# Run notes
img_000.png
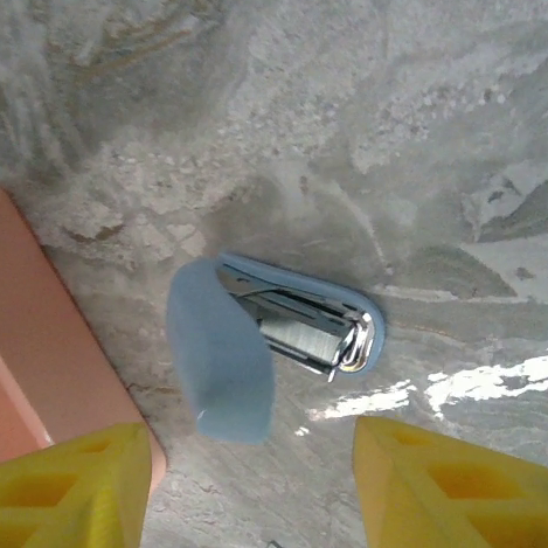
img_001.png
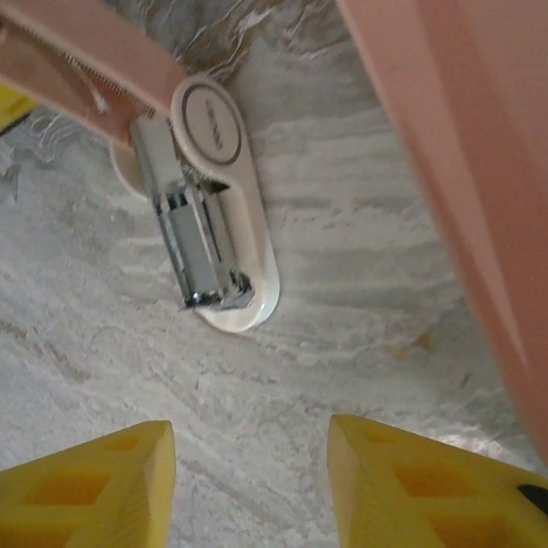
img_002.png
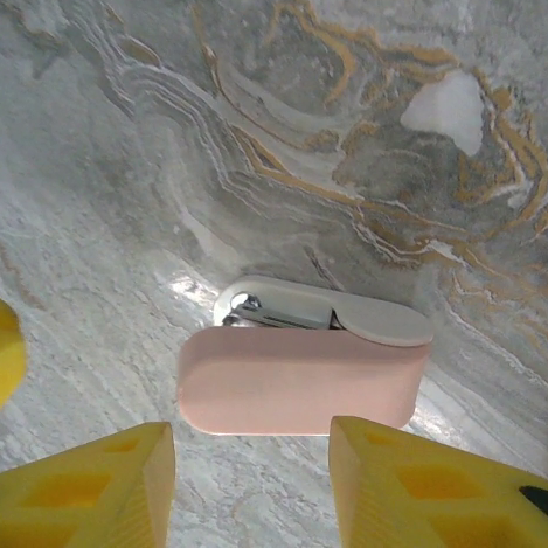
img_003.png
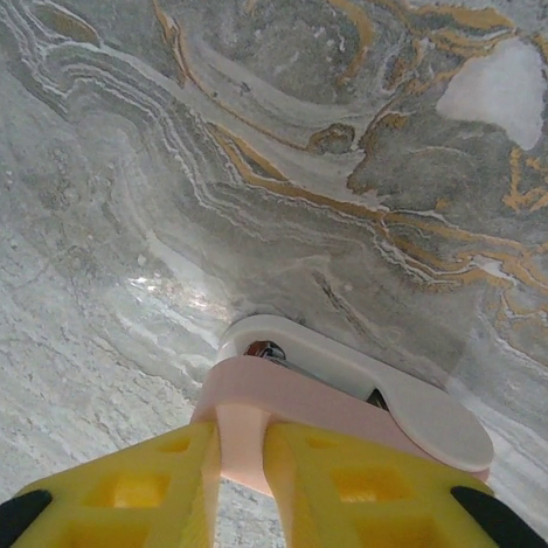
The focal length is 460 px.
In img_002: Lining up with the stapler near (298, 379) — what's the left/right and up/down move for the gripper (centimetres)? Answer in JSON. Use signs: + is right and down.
{"right_cm": 1.1, "down_cm": -0.2}

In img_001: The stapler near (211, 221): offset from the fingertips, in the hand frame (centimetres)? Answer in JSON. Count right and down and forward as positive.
{"right_cm": -1.0, "down_cm": -3.3, "forward_cm": 4.1}

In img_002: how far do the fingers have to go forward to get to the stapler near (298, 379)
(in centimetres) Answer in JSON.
{"result_cm": 1.7}

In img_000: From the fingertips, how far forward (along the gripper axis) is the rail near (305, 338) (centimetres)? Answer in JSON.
{"result_cm": 4.4}

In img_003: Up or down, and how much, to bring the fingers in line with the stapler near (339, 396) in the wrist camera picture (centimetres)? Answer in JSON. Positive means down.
{"down_cm": -0.4}

